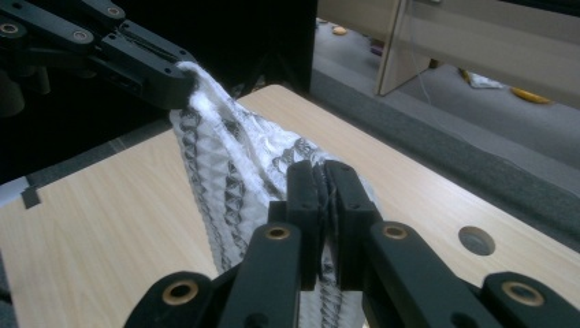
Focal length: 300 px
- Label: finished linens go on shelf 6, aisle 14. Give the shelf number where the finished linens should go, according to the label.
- Shelf 6
- What depth would a depth sensor at the camera report for pixel column 404, row 141? In metres, please. Answer in JSON.
- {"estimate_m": 1.54}
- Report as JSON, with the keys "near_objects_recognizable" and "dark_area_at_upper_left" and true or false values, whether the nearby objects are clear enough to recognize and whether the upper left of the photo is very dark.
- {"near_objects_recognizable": true, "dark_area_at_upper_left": true}
- Which of pixel column 277, row 77 or pixel column 66, row 138 is the shorter distance from the camera? Answer in JSON.
- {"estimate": "pixel column 66, row 138"}
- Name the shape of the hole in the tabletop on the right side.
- Round
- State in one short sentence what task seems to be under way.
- Two robot arms seem to be handling a patterned towel, perhaps to fold or spread it.
- If I'm looking through this camera, how far away is the cloth @ column 235, row 160? In metres, please. Answer in JSON.
- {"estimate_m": 0.13}
